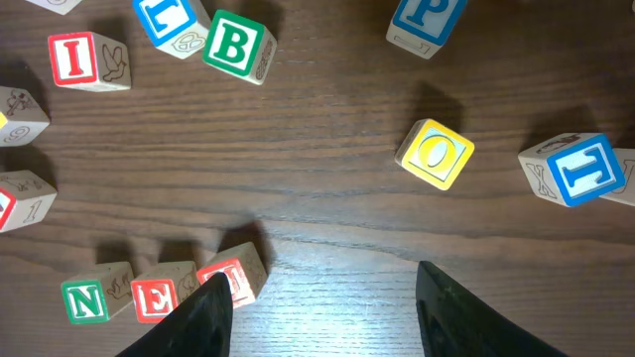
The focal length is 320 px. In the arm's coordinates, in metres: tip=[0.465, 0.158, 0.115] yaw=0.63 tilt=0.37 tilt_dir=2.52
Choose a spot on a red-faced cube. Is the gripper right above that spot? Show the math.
Red-faced cube: pixel (89, 56)
Spot straight below the gripper: (336, 215)
Gap right in the image ~ -0.146 m
Gap up in the image ~ 0.097 m
Image right, in the arm's axes = (cos(yaw), sin(yaw)) = (cos(0.63), sin(0.63)) = (0.808, 0.589)
Image up, in the arm's axes = (-sin(yaw), cos(yaw)) = (-0.589, 0.808)
Move = gap right * image right + gap up * image up = -0.146 * (0.808, 0.589) + 0.097 * (-0.589, 0.808) = (-0.175, -0.008) m
New position = tip + move = (0.465, 0.158) + (-0.175, -0.008) = (0.290, 0.150) m
Length of the move = sqrt((-0.175)**2 + (-0.008)**2) = 0.175 m
Lined up (within 0.02 m)? 0.175 >= 0.02, so no
